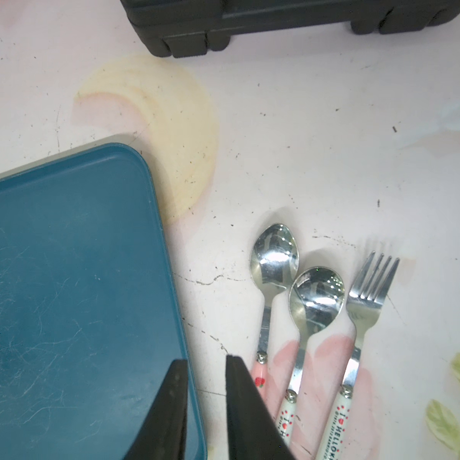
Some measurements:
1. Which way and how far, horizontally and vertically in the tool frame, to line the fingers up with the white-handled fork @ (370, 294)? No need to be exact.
Right: 12 centimetres, down: 4 centimetres.
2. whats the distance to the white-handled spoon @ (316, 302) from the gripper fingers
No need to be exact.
Approximately 11 centimetres.
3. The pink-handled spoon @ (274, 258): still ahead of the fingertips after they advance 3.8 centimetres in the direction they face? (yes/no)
Yes.
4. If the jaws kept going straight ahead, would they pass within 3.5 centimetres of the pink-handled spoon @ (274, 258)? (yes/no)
No.
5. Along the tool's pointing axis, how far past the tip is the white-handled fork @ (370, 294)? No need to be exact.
Approximately 9 centimetres.
